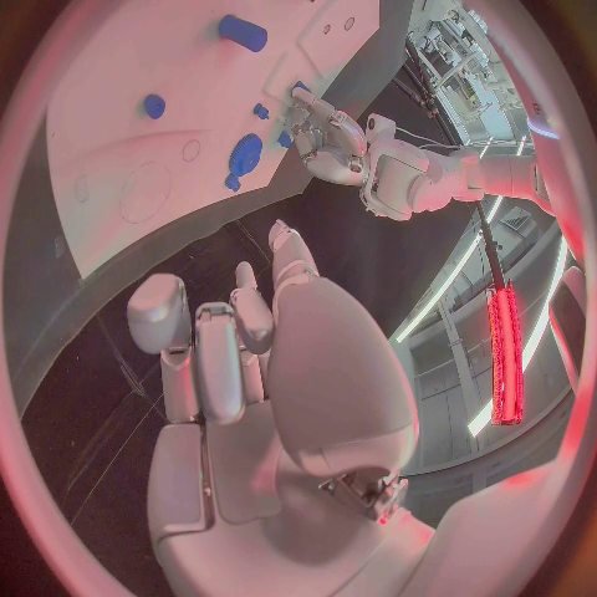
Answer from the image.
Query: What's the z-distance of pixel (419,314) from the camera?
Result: approx. 1.905 m
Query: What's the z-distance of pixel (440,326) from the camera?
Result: approx. 2.032 m
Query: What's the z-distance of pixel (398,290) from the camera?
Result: approx. 1.069 m
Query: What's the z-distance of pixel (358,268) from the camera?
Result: approx. 1.056 m
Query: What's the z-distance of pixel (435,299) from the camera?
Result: approx. 1.786 m
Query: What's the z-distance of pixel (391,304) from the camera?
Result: approx. 1.111 m
